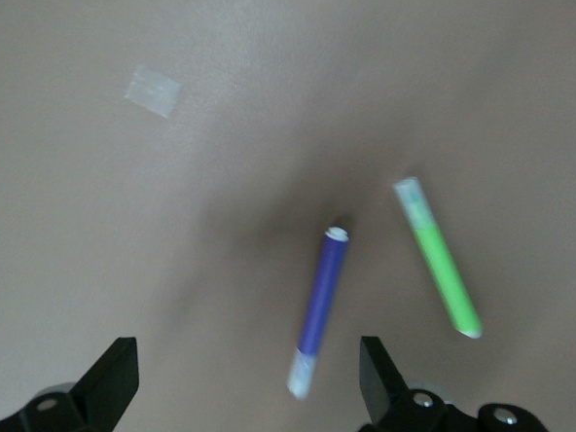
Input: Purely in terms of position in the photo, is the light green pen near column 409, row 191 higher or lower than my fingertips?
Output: higher
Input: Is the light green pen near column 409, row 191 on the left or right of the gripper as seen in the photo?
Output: right
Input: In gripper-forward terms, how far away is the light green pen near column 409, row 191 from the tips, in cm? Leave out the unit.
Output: 10.2
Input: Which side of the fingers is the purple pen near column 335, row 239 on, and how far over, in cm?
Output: 5.3 to the right
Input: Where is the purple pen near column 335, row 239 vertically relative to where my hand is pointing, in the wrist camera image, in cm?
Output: 2.9 up
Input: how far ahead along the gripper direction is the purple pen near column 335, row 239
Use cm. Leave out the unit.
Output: 9.6
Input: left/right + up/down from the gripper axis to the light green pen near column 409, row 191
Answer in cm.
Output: 10.4 to the right and 6.2 up
